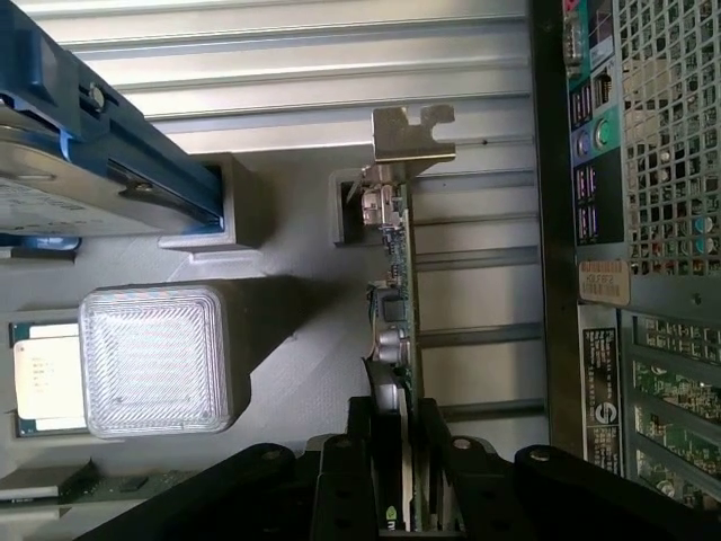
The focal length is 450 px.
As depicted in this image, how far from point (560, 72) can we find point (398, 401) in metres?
0.174

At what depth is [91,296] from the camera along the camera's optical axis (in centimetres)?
8.1

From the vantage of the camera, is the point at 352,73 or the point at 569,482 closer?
the point at 569,482

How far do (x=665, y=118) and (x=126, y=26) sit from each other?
0.250 m

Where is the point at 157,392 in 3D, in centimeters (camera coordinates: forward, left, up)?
(8.0, 3.7, -2.1)

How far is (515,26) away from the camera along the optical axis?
0.749 feet

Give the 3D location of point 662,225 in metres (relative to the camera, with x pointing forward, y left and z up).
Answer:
(0.150, -0.104, 0.017)

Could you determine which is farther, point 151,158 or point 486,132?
point 486,132

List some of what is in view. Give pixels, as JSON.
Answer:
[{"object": "gpu", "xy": [397, 282]}]

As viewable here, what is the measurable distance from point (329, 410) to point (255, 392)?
38mm

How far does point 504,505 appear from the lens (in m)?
0.079

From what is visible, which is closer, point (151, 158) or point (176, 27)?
point (151, 158)

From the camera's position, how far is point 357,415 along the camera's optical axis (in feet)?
0.433

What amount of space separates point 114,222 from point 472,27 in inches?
7.76

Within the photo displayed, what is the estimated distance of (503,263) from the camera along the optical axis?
0.229 meters

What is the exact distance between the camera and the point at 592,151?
193mm

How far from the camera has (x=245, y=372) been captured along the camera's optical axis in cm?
9.1

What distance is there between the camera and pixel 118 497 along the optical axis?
199 millimetres
